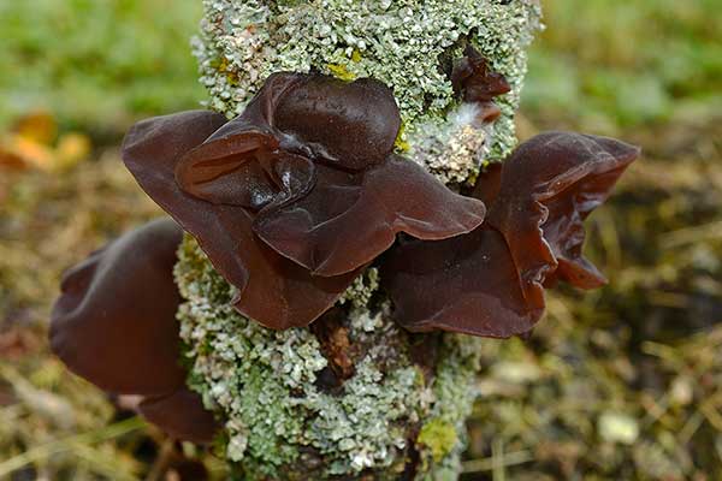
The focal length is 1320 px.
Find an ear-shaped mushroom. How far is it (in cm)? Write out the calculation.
Location: (293, 189)
Endpoints: (126, 164), (484, 211)
Size in pixels = sqrt((484 - 126)**2 + (211 - 164)**2) = 361 px
Actual size ~ 7.8 cm
Distance from the camera = focal length * actual size / size in pixels = 1320 * 7.8 / 361 = 28.5 cm
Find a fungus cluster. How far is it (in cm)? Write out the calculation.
Location: (325, 229)
Endpoints: (65, 281), (638, 152)
Size in pixels = sqrt((638 - 65)**2 + (281 - 152)**2) = 587 px
Actual size ~ 13.1 cm
Distance from the camera = focal length * actual size / size in pixels = 1320 * 13.1 / 587 = 29.5 cm
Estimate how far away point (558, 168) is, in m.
0.302
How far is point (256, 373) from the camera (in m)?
0.324
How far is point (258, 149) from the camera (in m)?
0.283
